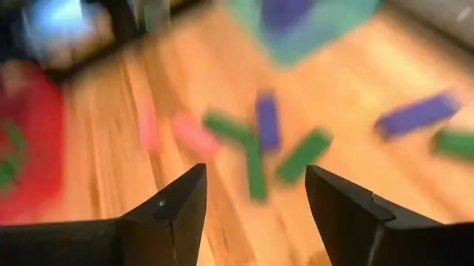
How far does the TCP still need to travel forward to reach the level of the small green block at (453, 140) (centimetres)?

12.0 cm.

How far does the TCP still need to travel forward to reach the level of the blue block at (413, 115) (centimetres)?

15.0 cm.

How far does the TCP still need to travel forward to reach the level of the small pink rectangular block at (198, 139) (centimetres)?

20.6 cm.

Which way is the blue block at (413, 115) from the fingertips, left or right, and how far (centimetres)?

Right by 17.3 cm.

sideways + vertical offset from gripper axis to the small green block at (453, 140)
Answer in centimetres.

Right by 19.6 cm / down by 3.3 cm.

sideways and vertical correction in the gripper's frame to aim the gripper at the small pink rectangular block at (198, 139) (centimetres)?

Left by 7.0 cm / down by 6.7 cm.

